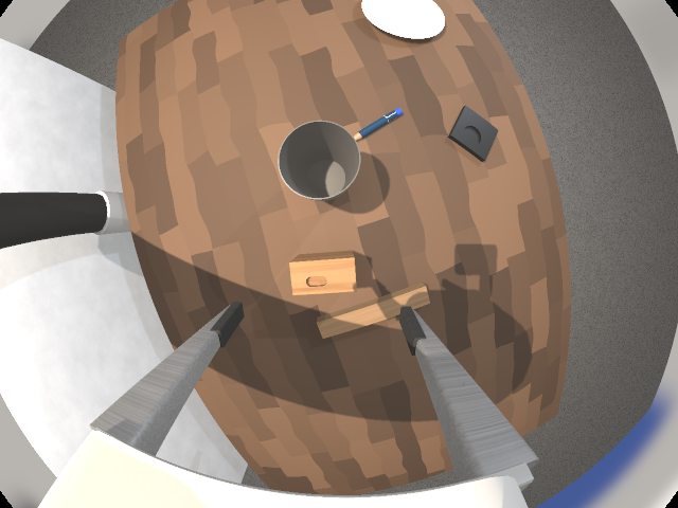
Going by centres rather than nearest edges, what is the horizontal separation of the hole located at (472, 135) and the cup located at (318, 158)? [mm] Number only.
242
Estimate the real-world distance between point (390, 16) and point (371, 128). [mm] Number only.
251
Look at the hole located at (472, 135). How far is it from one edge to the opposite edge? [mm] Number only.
34
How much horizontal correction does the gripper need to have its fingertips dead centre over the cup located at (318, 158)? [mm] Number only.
106
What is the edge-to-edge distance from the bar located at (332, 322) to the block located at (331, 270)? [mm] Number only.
42
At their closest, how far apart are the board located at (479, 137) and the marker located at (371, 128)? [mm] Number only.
80
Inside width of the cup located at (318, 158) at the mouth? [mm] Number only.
79
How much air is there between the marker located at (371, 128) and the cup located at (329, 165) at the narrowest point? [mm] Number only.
28
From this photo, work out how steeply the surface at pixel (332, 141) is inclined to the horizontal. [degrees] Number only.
85
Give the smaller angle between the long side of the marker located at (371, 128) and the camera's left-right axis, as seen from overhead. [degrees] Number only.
35
